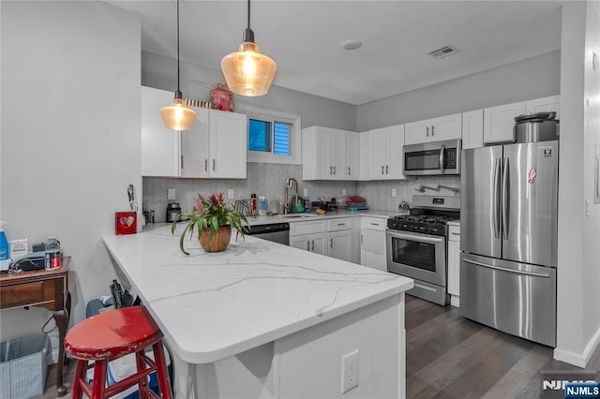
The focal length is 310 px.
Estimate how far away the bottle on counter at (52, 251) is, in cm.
204.7
